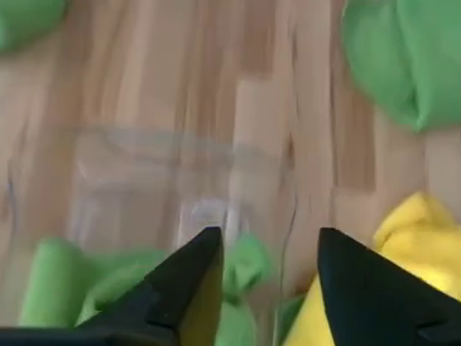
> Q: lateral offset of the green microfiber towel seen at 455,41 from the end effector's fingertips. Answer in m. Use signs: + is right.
0.192
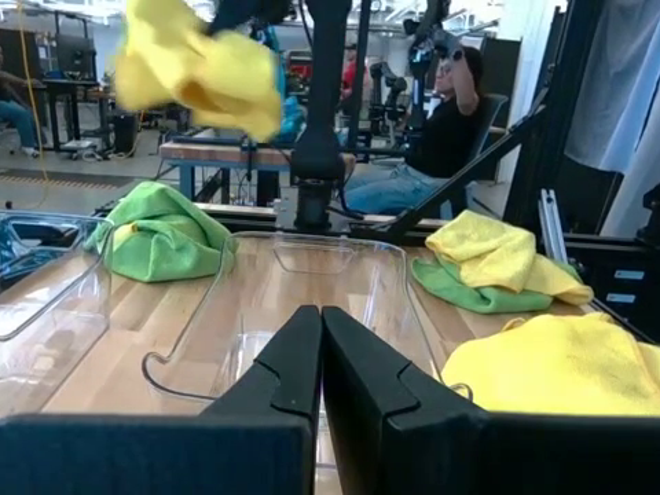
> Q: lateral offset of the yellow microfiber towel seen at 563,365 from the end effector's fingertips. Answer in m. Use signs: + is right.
0.182
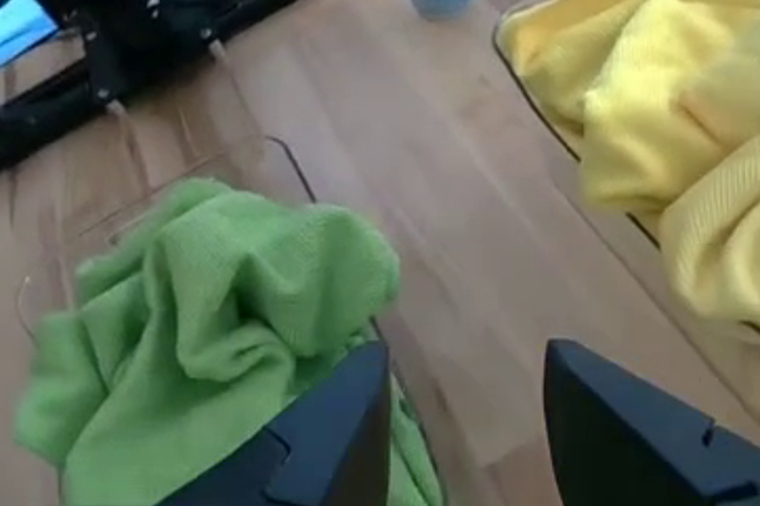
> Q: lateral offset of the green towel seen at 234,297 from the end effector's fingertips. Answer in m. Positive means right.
-0.092
